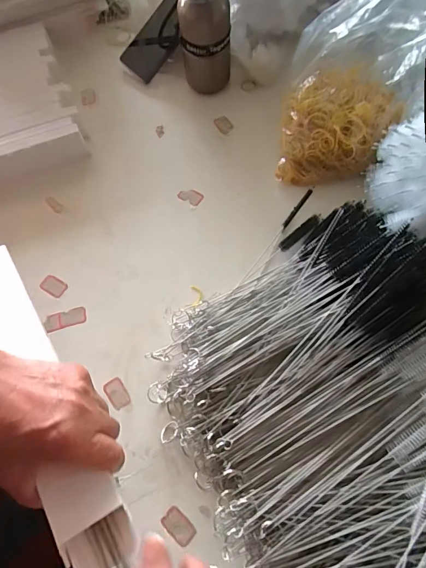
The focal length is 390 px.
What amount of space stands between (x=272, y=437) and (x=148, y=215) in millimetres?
346

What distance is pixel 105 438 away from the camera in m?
0.305

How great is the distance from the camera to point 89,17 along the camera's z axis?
2.299ft

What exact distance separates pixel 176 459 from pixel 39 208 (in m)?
0.423

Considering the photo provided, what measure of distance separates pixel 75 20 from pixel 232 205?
0.471 meters

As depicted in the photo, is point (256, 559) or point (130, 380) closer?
point (256, 559)

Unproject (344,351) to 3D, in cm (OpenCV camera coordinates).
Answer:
(14.0, 7.3, 41.4)

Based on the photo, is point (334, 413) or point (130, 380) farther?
point (130, 380)

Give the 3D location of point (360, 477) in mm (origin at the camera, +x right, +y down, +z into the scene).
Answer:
(147, 192, 385)

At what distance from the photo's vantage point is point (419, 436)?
1.260 feet

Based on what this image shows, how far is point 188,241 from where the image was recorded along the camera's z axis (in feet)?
1.782

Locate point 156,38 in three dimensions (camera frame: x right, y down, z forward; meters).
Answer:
(-0.091, -0.397, 0.626)

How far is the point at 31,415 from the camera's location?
11.16 inches

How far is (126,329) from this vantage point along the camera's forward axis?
0.498 meters

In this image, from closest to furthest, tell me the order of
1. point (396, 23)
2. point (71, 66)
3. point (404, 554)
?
point (404, 554), point (396, 23), point (71, 66)

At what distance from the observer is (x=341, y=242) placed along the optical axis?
0.474 meters

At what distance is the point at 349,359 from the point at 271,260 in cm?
15.9

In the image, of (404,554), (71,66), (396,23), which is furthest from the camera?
(71,66)

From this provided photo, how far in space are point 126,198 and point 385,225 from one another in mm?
362

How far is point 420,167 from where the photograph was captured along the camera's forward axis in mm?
419

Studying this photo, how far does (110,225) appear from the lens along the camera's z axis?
566 mm

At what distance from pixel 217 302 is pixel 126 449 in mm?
200

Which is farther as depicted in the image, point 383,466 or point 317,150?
point 317,150
